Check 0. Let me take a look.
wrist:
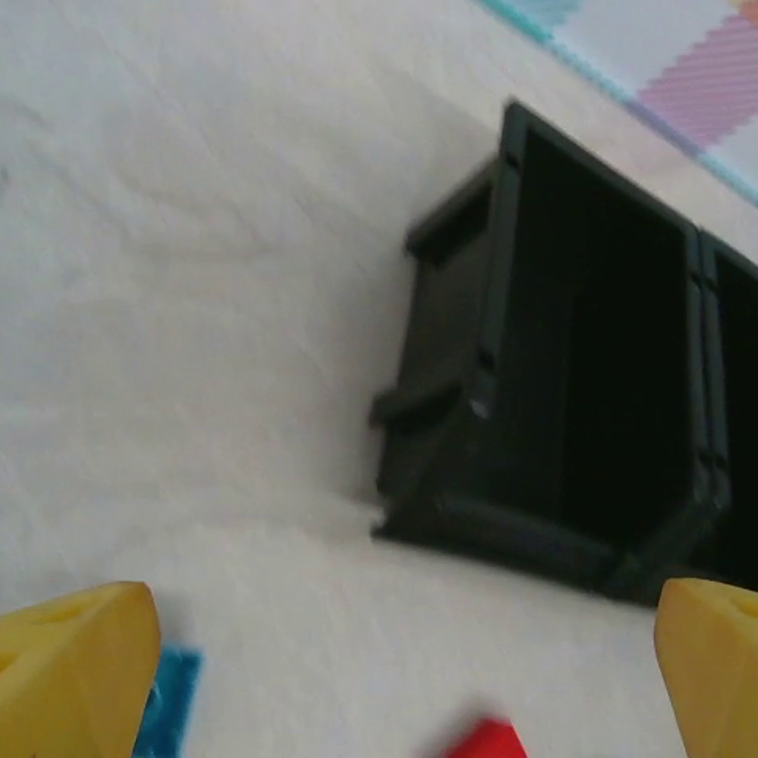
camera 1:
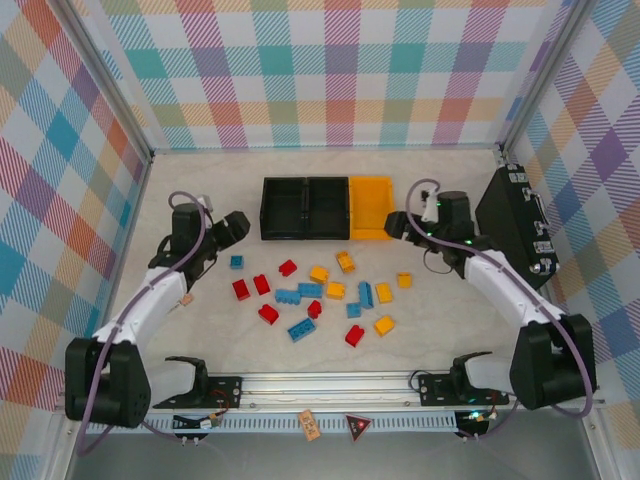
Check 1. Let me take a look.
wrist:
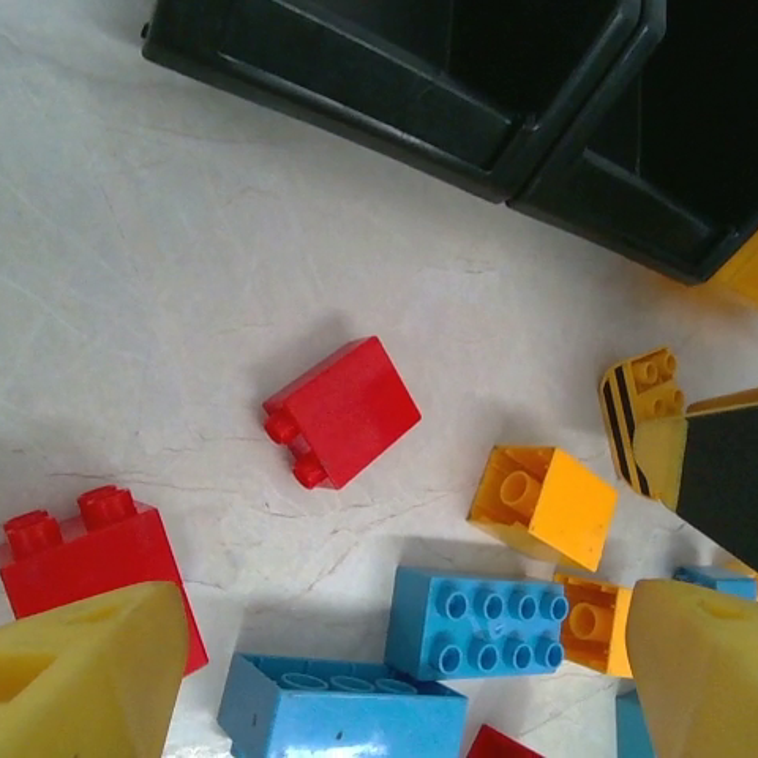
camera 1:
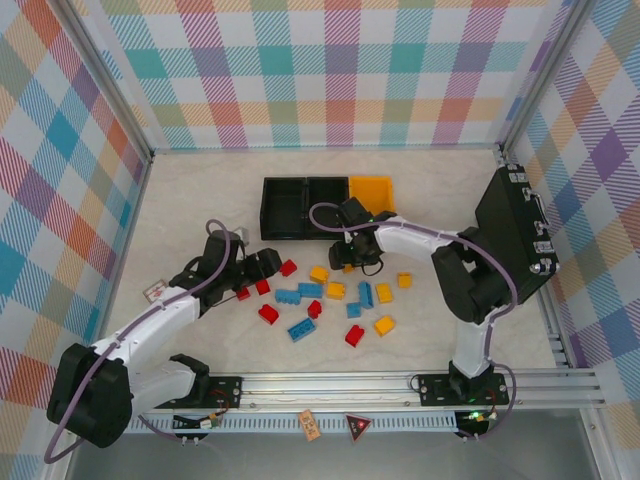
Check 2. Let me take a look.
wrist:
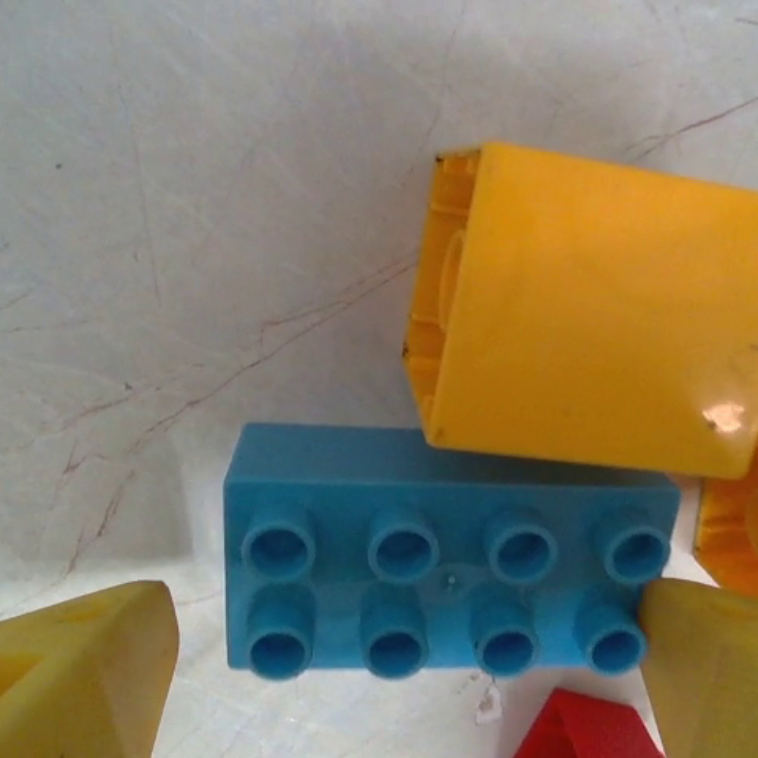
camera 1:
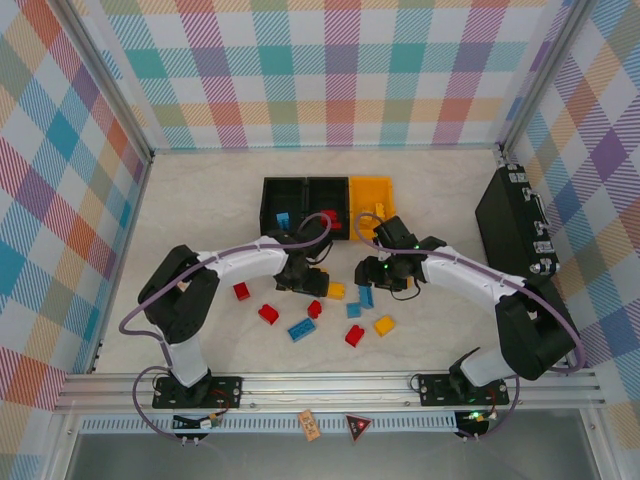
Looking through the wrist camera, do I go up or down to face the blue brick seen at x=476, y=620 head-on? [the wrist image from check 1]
down
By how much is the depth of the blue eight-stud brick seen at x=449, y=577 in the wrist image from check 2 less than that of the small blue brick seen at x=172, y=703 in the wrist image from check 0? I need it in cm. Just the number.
9.5
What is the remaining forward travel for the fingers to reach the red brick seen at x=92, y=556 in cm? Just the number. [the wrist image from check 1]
3.7
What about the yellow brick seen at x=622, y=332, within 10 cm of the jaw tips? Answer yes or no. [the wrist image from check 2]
yes
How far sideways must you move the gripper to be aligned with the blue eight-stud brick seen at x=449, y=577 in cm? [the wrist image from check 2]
0.6 right
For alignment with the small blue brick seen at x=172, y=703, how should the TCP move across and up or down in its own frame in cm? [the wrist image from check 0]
6.7 left / 9.2 down
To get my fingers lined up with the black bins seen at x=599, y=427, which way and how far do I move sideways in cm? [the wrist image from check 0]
9.6 right
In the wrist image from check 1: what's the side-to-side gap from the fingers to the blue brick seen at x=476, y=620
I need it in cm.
2.4 right
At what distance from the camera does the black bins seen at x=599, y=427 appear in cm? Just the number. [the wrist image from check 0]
30.0
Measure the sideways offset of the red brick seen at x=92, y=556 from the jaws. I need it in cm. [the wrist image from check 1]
6.8 left
